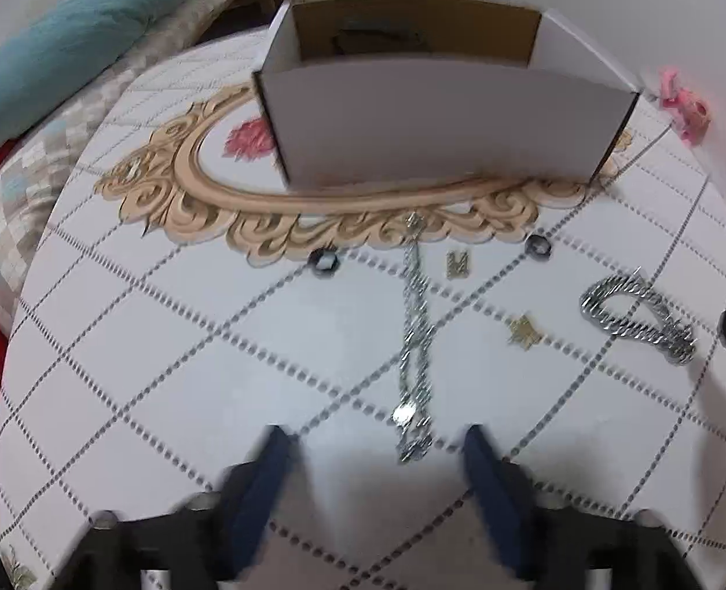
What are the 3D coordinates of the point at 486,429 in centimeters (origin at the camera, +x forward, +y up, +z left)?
(12.0, -4.9, -4.6)

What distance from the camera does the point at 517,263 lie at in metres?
0.152

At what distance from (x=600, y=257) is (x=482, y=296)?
7.4 cm

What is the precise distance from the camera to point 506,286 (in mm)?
147

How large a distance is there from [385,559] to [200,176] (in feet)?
0.717

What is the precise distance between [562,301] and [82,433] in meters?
0.238

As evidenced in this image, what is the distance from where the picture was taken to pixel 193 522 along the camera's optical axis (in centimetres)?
6.2

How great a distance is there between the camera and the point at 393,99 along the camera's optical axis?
0.442 ft

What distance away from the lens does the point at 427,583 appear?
9.4 cm

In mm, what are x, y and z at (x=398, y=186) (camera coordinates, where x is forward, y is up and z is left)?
(176, 56, -17)

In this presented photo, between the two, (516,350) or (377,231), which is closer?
(516,350)

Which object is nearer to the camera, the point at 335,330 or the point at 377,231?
the point at 335,330

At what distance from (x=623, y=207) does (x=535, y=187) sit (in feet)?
0.203

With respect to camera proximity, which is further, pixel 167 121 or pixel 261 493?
pixel 167 121

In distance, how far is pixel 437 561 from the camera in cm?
9.8

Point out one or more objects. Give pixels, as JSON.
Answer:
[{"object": "thin chain", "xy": [415, 344]}]

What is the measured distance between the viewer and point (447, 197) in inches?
6.78

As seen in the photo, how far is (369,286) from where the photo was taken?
0.150m
